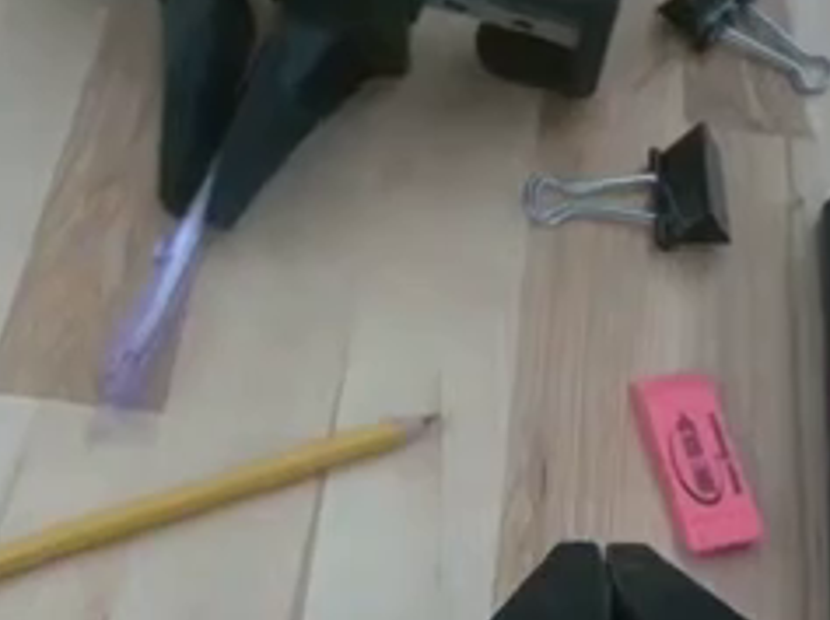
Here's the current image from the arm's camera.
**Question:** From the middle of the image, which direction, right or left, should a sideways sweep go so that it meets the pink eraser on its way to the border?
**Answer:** Right.

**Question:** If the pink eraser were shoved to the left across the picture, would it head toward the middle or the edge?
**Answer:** The middle.

